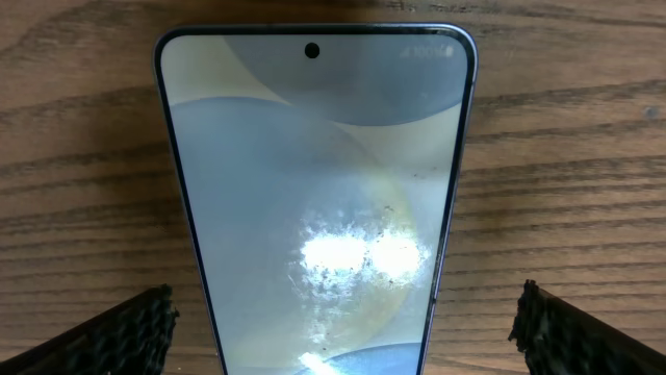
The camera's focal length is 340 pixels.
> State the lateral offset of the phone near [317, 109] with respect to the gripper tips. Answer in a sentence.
For the fingers to line up with the phone, the hand should shift 0.3 centimetres to the left.
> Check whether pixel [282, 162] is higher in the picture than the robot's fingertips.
Yes.
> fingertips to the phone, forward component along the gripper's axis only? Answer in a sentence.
In the pointing direction, the distance still to close between the jaws and the phone is 1.2 centimetres.
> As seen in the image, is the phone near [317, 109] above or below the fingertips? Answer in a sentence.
In the image, the phone near [317, 109] is above the fingertips.
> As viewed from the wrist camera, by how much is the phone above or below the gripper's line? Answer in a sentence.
In the wrist camera image, the vertical offset of the phone from the gripper's pointing line is 5.3 centimetres up.
